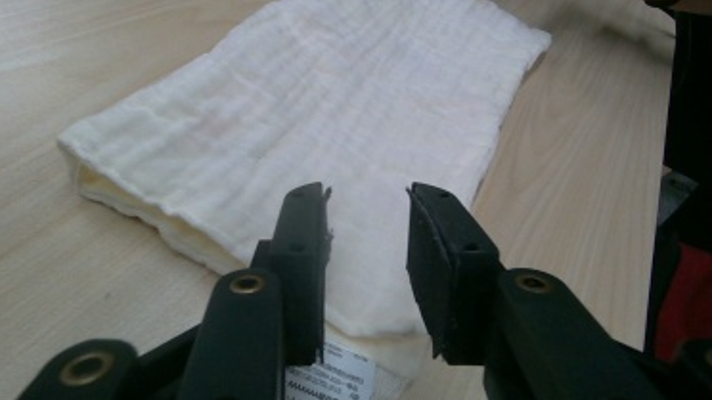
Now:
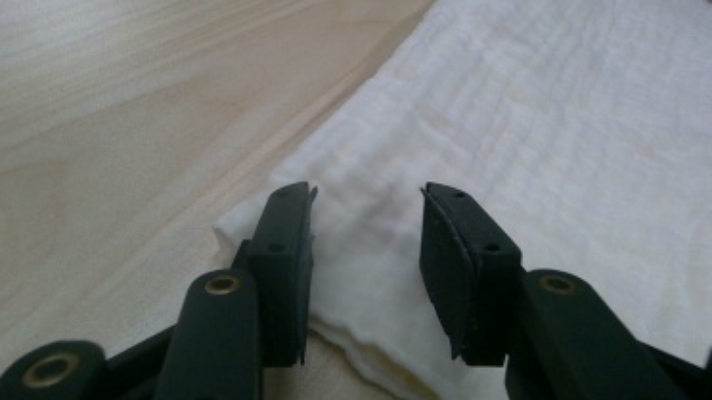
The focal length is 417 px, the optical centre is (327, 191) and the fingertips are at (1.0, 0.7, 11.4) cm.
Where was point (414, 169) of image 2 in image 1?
[229, 106]
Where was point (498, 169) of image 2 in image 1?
[301, 112]
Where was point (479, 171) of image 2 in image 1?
[283, 111]
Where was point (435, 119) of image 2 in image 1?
[248, 74]
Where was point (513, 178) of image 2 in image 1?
[314, 121]
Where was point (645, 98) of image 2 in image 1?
[436, 73]
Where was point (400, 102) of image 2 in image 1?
[220, 62]
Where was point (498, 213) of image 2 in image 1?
[296, 145]
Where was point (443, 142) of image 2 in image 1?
[253, 89]
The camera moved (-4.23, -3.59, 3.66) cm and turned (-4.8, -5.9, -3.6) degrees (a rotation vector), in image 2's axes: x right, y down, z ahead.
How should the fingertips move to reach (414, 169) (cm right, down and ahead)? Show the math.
Same point in image 1: (229, 106)
Lens distortion: small
Without the rotation = (229, 106) rotated by (4.8, 5.9, 3.6) degrees = (278, 66)
Parallax in x = 278 − 414 = -136 px
Pixels from centre = 278 − 327 = -49 px
Depth = (focal length × move right − pixels from centre × move ahead) / parallax = (417 × (-4.23) − (-49) × 3.66) / (-136) = (-1763.91 − (-179.34)) / (-136) = -1584.57 / (-136) = 11.7 cm
Right of the camera = (x − centre x) × depth / focal length = (414 − 327) × 11.7 / 417 = 2.4 cm
Down from the camera = (y − centre y) × depth / focal length = (169 − 191) × 11.7 / 417 = -0.6 cm
From the fingertips = (right, down, depth) − fingertips = (2.4, -0.6, 11.7) − (1.0, 0.7, 11.4) = (1.4, -1.3, 0.3) cm
Between the fingers? maybe
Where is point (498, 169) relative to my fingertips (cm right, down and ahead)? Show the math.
Same point in image 1: (301, 112)
Lens distortion: small
Without the rotation = (301, 112) rotated by (4.8, 5.9, 3.6) degrees = (350, 75)
Parallax in x = 350 − 498 = -148 px
Pixels from centre = 350 − 327 = 23 px
Depth = (focal length × move right − pixels from centre × move ahead) / parallax = (417 × (-4.23) − 23 × 3.66) / (-148) = (-1763.91 − 84.18) / (-148) = -1848.09 / (-148) = 12.5 cm
Right of the camera = (x − centre x) × depth / focal length = (498 − 327) × 12.5 / 417 = 5.1 cm
Down from the camera = (y − centre y) × depth / focal length = (169 − 191) × 12.5 / 417 = -0.7 cm
From the fingertips = (right, down, depth) − fingertips = (5.1, -0.7, 12.5) − (1.0, 0.7, 11.4) = (4.1, -1.4, 1.1) cm
Between the fingers? maybe
